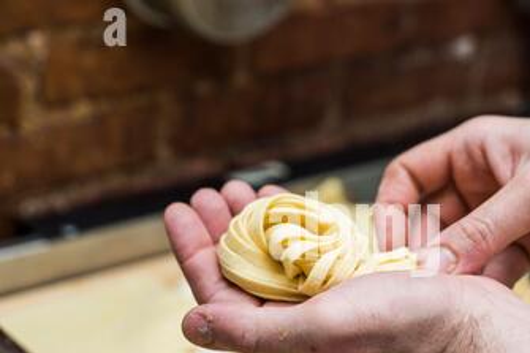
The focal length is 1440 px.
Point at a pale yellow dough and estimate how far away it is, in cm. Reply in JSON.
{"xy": [299, 249], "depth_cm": 83.9}
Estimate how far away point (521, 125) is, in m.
0.93
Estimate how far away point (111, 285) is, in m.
1.16
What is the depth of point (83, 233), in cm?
117.3
